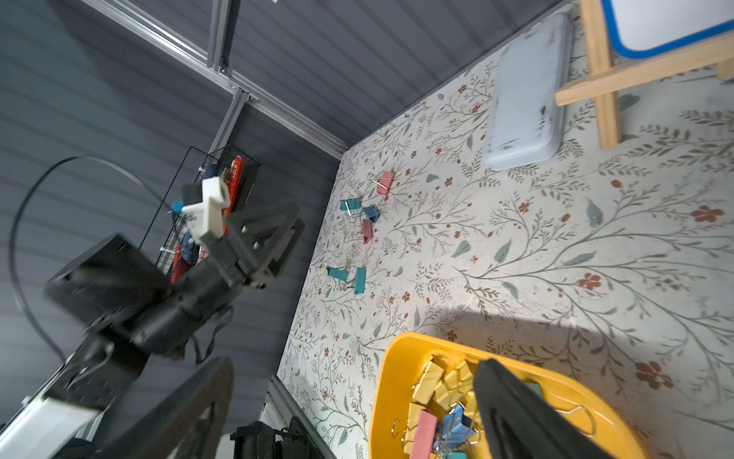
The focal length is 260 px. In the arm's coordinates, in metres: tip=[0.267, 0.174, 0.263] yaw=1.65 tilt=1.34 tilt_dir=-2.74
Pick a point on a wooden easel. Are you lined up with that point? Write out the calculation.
Wooden easel: at (610, 78)
Where the gripper would land if it went straight down: (604, 423)
Gap right in the image ≈ 0.140 m
Gap up in the image ≈ 0.206 m
Image right, in the arm's axes = (cos(yaw), sin(yaw)) = (cos(1.65), sin(1.65)) = (-0.079, 0.997)
Image up, in the arm's axes = (-sin(yaw), cos(yaw)) = (-0.997, -0.079)
Move = gap right * image right + gap up * image up = 0.140 * (-0.079, 0.997) + 0.206 * (-0.997, -0.079) = (-0.216, 0.123) m
Goal = tip + move = (0.267, 0.174) + (-0.216, 0.123) = (0.051, 0.297) m
Distance to move = sqrt((-0.216)^2 + 0.123^2) = 0.249 m
Lined up (within 0.02 m)? 0.249 >= 0.02, so no
